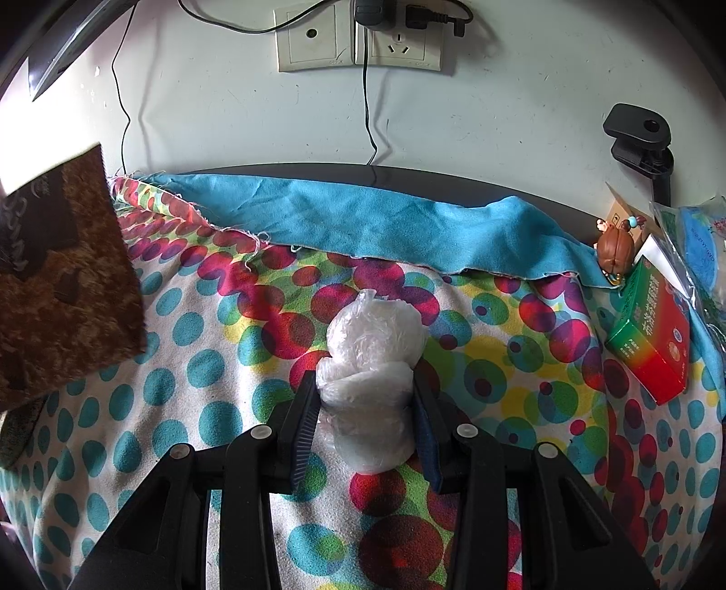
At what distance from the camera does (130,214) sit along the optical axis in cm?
25.3

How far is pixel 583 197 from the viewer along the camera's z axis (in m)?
0.24

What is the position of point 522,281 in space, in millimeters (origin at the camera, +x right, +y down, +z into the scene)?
(109, -18, 166)

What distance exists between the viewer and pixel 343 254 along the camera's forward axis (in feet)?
0.62

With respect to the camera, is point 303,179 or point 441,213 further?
point 303,179

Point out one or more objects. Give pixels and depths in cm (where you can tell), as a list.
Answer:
- black clip mount (638, 135)
- socket plate (358, 41)
- brown bag (68, 272)
- blue cloth (386, 223): 20.8 cm
- small brown figurine (614, 250)

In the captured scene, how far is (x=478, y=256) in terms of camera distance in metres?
0.17

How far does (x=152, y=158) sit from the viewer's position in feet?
1.03

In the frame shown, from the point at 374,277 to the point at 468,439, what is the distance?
11.9cm

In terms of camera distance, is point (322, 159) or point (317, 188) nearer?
point (317, 188)

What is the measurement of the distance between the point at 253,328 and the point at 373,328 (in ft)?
0.25

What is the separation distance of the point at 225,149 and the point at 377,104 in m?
0.21

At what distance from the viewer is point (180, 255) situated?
19.3cm

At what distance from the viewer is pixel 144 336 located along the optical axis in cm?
14.7

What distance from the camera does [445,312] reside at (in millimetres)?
156

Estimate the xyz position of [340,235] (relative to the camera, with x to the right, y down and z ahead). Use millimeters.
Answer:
(-16, -54, 202)

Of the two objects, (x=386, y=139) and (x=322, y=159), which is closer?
(x=386, y=139)

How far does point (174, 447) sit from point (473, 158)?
13.32 inches
